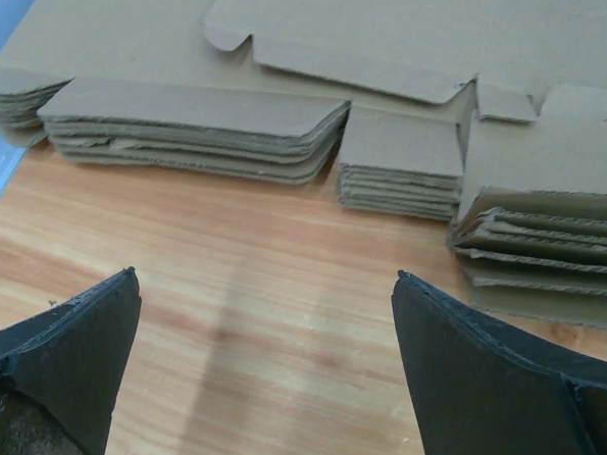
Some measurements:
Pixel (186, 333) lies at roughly 0.219 meters from the camera.
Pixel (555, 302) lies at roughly 0.173 meters from the camera.
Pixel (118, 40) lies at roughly 0.281 meters from the camera.
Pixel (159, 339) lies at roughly 0.219 meters from the camera.
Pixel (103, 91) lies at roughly 0.255 meters from the camera.
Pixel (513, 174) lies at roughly 0.208 meters from the camera.
